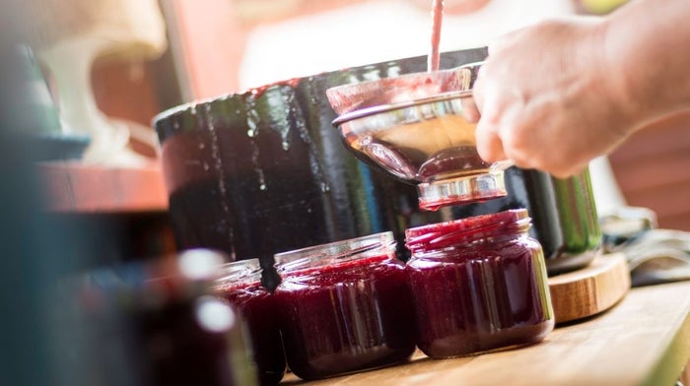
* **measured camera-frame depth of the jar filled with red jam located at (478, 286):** 0.910 m.
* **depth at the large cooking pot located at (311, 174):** 1.023 m.
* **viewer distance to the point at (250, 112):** 1.034 m.
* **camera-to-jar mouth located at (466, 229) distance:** 0.917 m.
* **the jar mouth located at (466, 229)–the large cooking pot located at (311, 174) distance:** 0.143 m.
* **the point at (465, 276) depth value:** 0.911 m.
